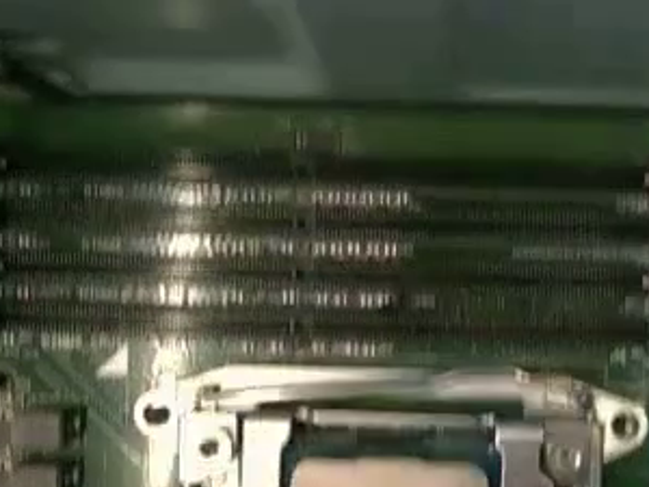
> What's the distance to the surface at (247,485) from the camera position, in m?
The camera is 0.17 m from the surface at (247,485).
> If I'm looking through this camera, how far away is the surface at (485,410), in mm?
The surface at (485,410) sits about 167 mm away.
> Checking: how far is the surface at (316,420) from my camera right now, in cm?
Depth: 17 cm.
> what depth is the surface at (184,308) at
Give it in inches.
That's 7 in.
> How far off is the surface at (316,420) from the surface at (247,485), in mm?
Best guess: 18 mm.
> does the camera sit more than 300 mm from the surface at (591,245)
No
